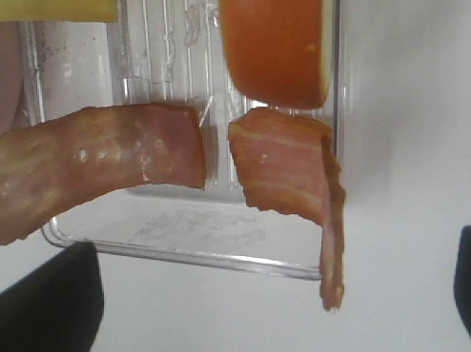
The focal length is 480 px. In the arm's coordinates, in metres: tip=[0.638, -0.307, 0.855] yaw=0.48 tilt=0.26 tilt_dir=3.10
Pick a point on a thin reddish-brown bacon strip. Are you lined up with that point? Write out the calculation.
Thin reddish-brown bacon strip: at (51, 166)
Going straight down, the gripper lands at: (313, 169)
Offset right in the image ~ -0.107 m
Offset up in the image ~ 0.002 m
Image right, in the arm's axes = (cos(yaw), sin(yaw)) = (cos(0.48), sin(0.48)) = (0.887, 0.462)
Image up, in the arm's axes = (-sin(yaw), cos(yaw)) = (-0.462, 0.887)
Move = offset right * image right + offset up * image up = -0.107 * (0.887, 0.462) + 0.002 * (-0.462, 0.887) = (-0.096, -0.048) m
Target = tip + move = (0.638, -0.307) + (-0.096, -0.048) = (0.542, -0.355) m
Distance to move = sqrt((-0.096)**2 + (-0.048)**2) = 0.107 m
Lined up (within 0.02 m)? 0.107 >= 0.02, so no
